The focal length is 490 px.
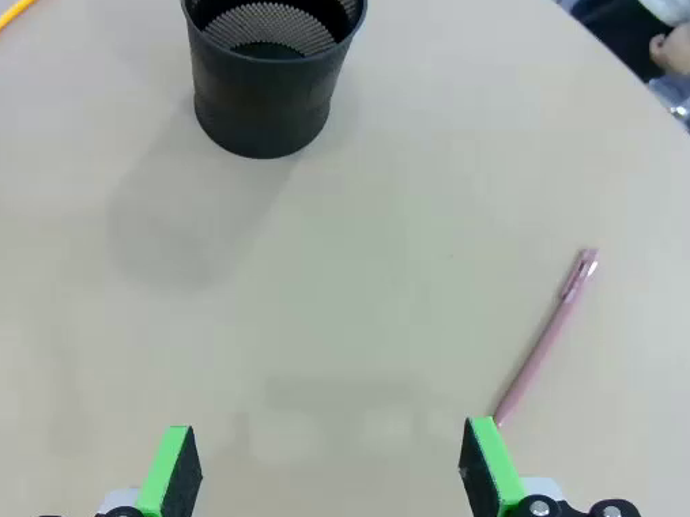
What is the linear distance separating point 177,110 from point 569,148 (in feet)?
0.877

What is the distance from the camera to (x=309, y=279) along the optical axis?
10.70 inches

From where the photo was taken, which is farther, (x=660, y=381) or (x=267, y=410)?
(x=660, y=381)

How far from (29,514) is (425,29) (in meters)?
0.404

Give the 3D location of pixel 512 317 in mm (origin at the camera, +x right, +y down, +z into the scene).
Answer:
(103, 35, 292)

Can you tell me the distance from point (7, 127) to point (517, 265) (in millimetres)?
336

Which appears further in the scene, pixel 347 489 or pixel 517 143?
pixel 517 143

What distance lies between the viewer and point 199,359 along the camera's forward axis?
0.823 feet

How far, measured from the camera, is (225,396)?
249 mm

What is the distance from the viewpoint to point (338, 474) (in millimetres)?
252

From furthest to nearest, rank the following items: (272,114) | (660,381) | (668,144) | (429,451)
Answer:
(668,144)
(660,381)
(429,451)
(272,114)

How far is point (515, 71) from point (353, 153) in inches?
5.83

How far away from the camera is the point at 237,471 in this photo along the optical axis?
242 millimetres

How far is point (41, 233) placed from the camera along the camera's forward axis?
0.247 meters

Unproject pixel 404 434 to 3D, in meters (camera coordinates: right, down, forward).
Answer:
(0.034, 0.098, 0.264)

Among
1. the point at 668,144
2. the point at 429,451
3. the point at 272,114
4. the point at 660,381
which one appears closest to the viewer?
the point at 272,114

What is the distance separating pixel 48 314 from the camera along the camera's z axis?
238 mm

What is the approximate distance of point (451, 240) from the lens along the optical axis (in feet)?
0.964

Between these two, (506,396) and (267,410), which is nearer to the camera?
(267,410)

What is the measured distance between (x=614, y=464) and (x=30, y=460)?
1.215 ft

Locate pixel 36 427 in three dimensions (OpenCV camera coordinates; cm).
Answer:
(-17.0, 9.1, 22.3)

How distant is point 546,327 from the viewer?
294 millimetres

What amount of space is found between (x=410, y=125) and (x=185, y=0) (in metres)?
0.163
